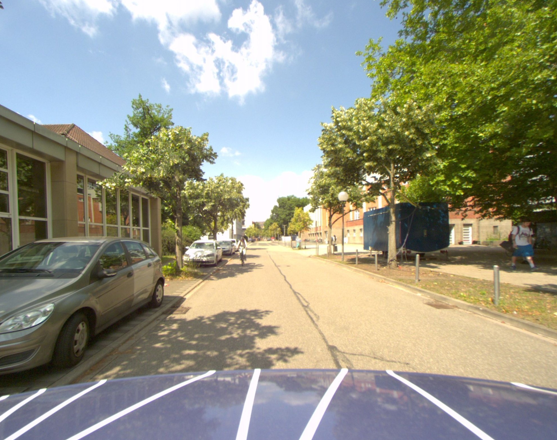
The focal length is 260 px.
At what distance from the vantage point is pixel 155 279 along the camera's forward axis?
5.43 metres

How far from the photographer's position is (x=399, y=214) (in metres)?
13.8

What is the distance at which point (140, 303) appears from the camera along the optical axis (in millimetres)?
4785

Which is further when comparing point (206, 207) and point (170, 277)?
point (206, 207)

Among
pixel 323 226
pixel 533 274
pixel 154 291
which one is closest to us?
pixel 154 291

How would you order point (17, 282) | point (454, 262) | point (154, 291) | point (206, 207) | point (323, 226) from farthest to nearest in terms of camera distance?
point (323, 226), point (206, 207), point (454, 262), point (154, 291), point (17, 282)

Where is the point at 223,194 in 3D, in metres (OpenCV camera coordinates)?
(-4.02, -1.81, 18.46)

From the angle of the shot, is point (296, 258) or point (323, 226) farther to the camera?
point (323, 226)

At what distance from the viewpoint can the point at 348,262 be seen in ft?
50.0

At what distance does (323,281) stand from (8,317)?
8.69 metres

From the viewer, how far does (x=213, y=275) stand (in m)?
11.5

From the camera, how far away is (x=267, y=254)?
24.8 meters

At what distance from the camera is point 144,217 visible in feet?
50.2

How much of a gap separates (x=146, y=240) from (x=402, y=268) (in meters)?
14.0

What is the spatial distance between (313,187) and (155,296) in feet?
54.1

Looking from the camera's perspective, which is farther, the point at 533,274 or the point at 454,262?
the point at 454,262

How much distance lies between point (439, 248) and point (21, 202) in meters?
24.2

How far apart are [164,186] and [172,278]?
3.57 metres

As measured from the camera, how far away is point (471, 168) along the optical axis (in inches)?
405

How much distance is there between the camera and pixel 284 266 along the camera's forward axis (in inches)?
581

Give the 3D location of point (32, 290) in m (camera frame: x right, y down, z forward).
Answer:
(-3.09, 0.87, 2.92)

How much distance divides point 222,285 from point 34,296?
659 centimetres

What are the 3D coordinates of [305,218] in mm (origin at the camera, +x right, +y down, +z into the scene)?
(3385, -93, 33978)
